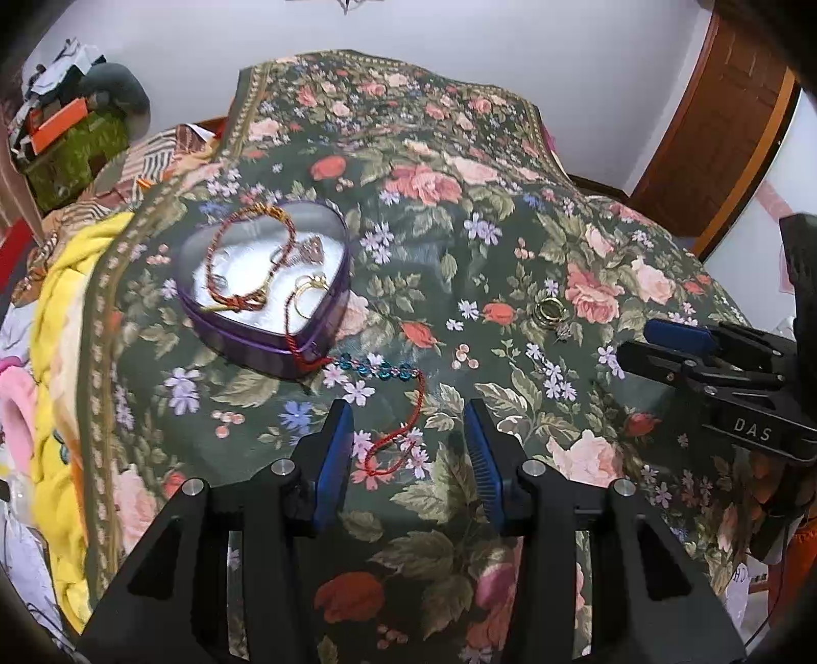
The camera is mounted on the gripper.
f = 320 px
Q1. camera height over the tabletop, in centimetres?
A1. approx. 13.2cm

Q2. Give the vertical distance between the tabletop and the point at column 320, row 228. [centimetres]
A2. approx. 3.2cm

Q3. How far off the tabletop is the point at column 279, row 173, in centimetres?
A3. approx. 2.0cm

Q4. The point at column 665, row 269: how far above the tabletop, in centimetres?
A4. approx. 4.9cm

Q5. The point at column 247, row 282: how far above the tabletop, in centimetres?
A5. approx. 2.3cm

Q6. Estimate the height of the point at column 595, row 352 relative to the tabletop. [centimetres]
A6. approx. 0.0cm

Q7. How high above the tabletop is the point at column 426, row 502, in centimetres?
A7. approx. 0.0cm

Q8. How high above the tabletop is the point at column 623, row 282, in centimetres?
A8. approx. 2.5cm

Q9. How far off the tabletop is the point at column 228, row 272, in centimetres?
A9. approx. 2.2cm

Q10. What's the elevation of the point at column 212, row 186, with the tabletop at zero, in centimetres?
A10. approx. 1.7cm

